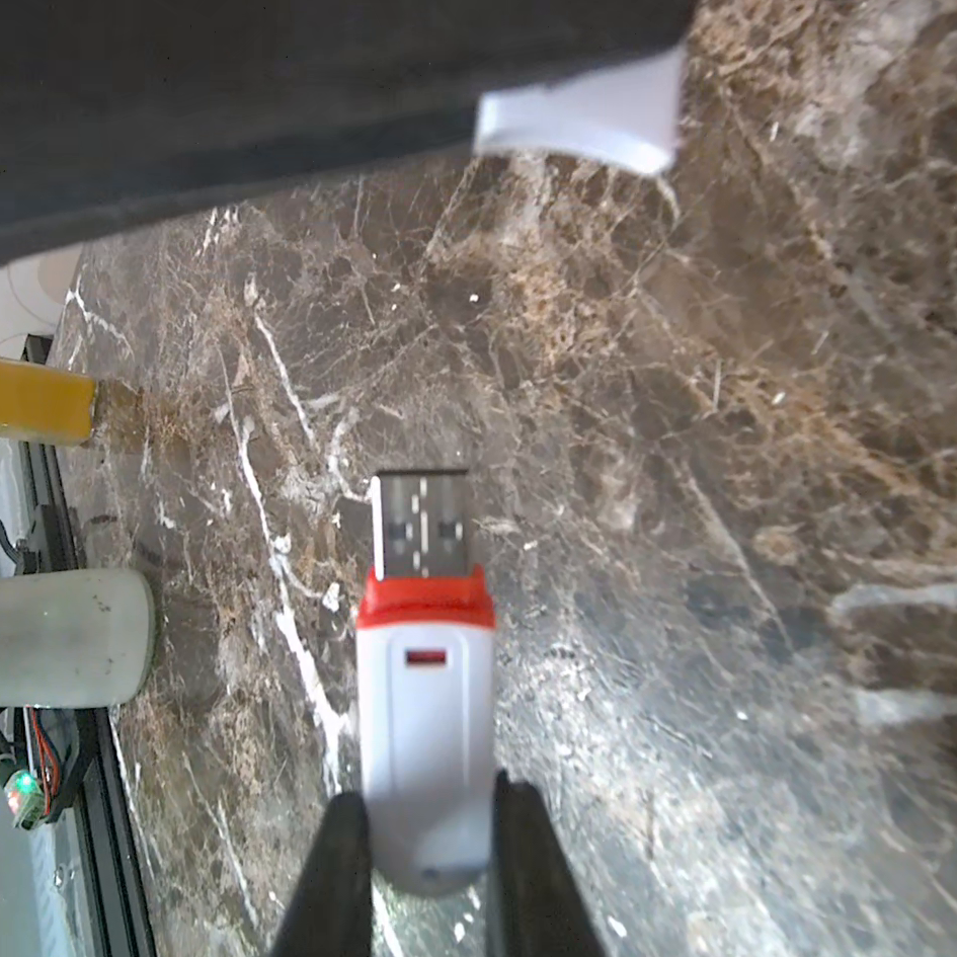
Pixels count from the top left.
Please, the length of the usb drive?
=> 0.054 m
